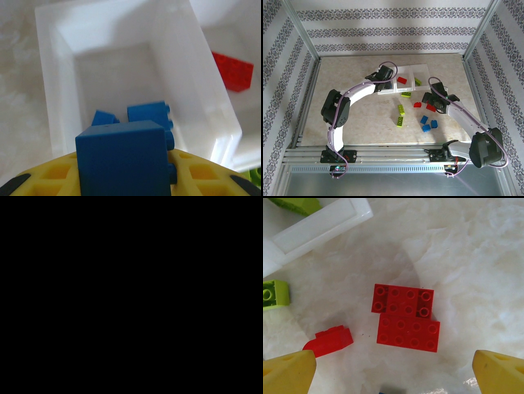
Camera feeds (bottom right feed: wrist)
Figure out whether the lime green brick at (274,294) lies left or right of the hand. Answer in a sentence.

Horizontally, the lime green brick at (274,294) is offset from the gripper to the left.

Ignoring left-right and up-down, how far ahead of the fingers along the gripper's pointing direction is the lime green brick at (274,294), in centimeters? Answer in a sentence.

The forward offset of the lime green brick at (274,294) from the gripper's fingertips along the tool axis is 10.7 cm.

